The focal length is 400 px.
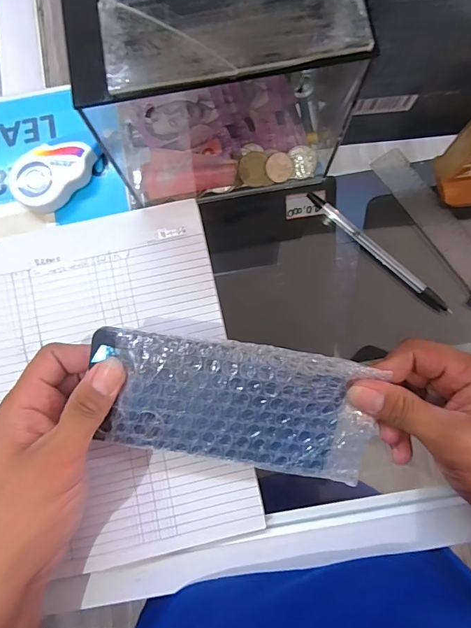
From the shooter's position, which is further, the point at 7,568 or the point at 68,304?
the point at 68,304

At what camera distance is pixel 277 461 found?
10.47 inches

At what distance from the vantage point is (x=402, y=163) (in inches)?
12.77

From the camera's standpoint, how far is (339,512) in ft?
0.98

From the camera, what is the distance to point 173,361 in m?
0.25

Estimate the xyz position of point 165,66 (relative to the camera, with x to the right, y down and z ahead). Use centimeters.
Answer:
(-3.3, -11.8, 18.9)

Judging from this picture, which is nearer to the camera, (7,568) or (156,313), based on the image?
(7,568)

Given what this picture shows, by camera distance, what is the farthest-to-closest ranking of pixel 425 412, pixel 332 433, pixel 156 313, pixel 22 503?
pixel 156 313 → pixel 332 433 → pixel 425 412 → pixel 22 503

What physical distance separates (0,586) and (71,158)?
286mm

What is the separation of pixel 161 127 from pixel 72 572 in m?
0.32

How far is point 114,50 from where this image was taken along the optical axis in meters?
0.19

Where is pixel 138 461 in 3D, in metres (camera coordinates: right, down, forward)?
(-0.071, 0.108, 0.295)

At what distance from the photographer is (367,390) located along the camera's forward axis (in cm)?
25.0

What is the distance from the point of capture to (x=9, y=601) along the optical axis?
0.21 meters

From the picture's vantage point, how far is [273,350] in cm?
25.4

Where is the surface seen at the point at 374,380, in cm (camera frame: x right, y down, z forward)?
(8.7, 4.2, 25.3)

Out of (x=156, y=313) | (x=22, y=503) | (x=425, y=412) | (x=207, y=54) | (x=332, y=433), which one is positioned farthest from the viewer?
(x=156, y=313)

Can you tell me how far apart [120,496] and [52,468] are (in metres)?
0.08

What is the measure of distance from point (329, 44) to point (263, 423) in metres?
0.21

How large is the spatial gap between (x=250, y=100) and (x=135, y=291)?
0.16 metres

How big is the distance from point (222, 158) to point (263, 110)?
4.5cm

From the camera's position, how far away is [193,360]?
0.25 m

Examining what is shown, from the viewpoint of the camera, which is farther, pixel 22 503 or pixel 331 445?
pixel 331 445
